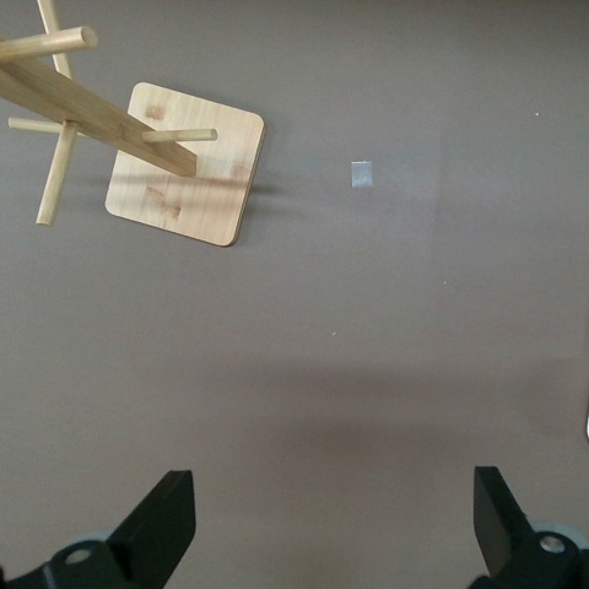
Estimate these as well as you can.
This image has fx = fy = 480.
How far must the end effector travel sideways and vertically to aim directly at the wooden peg @ <66, 138>? I need it in meters.
left 0.209 m and up 0.164 m

How far must the jaws travel forward to reach the level of the wooden peg @ <66, 138>? I need it in meters.
0.195 m

